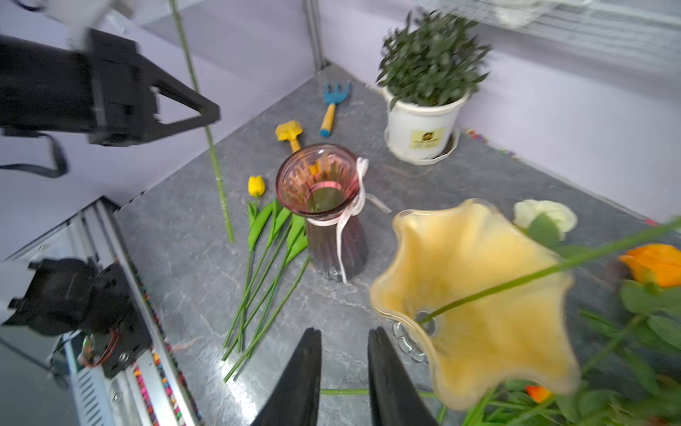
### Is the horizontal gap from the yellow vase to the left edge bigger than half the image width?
yes

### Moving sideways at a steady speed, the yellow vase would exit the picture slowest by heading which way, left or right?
left

